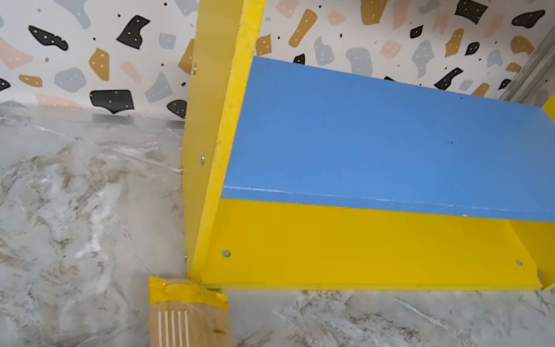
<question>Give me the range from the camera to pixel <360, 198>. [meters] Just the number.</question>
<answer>0.352</answer>
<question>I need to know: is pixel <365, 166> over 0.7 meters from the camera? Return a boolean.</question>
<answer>False</answer>
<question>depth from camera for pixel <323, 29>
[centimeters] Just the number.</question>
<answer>59.0</answer>
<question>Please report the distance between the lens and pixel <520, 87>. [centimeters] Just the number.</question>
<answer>73.9</answer>
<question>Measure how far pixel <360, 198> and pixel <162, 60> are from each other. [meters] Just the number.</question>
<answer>0.350</answer>
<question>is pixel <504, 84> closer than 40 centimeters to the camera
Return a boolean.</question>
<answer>False</answer>
